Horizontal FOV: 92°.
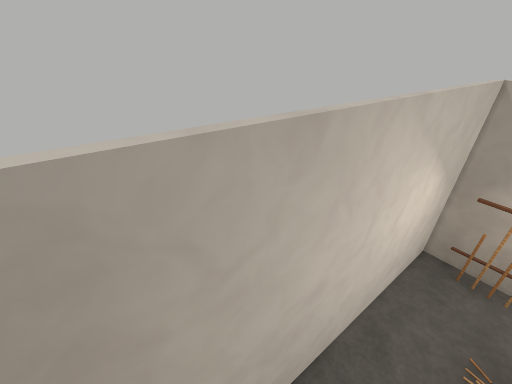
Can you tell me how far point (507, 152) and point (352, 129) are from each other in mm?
3281

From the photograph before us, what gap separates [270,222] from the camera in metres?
1.202

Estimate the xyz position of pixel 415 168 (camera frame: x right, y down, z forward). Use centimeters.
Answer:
(145.0, -21.4, 225.4)

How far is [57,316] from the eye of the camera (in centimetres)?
73.1

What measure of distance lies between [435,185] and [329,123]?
8.482 ft

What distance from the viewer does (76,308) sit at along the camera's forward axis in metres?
0.758

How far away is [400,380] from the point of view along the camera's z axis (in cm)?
261.5

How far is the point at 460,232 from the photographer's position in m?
3.841

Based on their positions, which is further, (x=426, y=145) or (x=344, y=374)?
(x=344, y=374)

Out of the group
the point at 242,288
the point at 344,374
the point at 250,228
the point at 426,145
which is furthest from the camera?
the point at 344,374

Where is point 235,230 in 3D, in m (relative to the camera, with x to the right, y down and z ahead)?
(-0.088, 0.166, 1.067)

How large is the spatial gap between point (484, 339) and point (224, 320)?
3.593 meters

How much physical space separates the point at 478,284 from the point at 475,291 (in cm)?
19.5

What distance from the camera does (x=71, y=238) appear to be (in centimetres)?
66.7

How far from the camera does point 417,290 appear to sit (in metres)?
3.623

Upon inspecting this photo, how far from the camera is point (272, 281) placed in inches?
57.11

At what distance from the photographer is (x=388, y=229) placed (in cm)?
250.7

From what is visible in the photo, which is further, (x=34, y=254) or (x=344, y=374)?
(x=344, y=374)

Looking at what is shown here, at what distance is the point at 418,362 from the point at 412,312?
67.2 cm

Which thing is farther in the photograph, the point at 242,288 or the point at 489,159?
the point at 489,159

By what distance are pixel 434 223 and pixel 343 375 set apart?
2.779 meters

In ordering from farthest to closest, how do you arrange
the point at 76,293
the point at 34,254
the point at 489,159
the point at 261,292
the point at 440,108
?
1. the point at 489,159
2. the point at 440,108
3. the point at 261,292
4. the point at 76,293
5. the point at 34,254

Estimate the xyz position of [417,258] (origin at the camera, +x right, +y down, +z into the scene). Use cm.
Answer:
(273.3, 112.5, 419.5)
